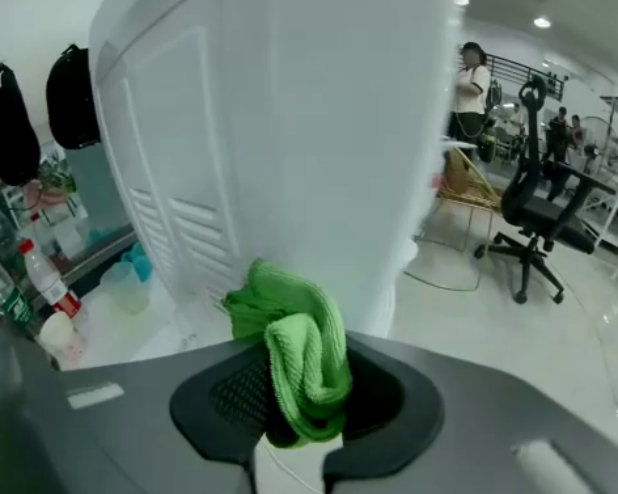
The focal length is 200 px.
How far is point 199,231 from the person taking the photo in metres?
0.119

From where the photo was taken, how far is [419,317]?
2.588ft

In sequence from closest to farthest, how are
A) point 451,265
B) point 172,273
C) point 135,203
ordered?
point 135,203 < point 172,273 < point 451,265

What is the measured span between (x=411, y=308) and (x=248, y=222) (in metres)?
0.935

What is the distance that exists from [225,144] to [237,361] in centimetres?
8.8

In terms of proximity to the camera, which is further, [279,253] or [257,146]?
[279,253]

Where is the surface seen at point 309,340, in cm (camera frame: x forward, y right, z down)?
(8.8, 0.0, 4.3)

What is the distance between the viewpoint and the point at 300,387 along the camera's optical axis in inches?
3.05

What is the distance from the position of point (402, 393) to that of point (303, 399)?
0.047 meters

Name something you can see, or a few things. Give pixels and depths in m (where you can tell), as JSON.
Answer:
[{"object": "bunched cloth", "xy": [301, 350], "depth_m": 0.084}, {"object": "office chair", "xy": [536, 212]}]

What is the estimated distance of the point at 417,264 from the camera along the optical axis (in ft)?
3.455

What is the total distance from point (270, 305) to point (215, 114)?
0.101 meters

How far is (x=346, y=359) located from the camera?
0.083 meters

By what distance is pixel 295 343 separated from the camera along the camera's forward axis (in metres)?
0.082

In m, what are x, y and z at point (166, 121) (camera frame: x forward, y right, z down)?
(0.077, -0.073, -0.063)

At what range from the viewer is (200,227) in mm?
115

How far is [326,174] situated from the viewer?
0.065 m

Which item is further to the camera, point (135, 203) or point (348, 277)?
point (135, 203)
